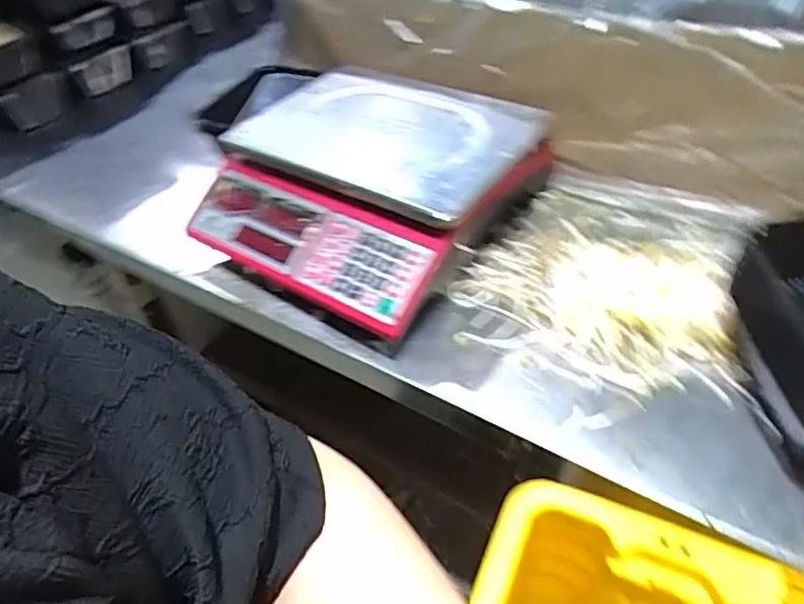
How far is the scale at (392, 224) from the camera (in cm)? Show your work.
Opposite edges: (235, 123), (478, 243)
Physical size ≈ 31.5 cm
Size in pixels = √((478 - 235)² + (243 - 123)²) = 271 px
Focal length ≈ 580 px
Distance from the camera = focal length × physical size / size in pixels = 580 × 31.5 / 271 = 67.4 cm
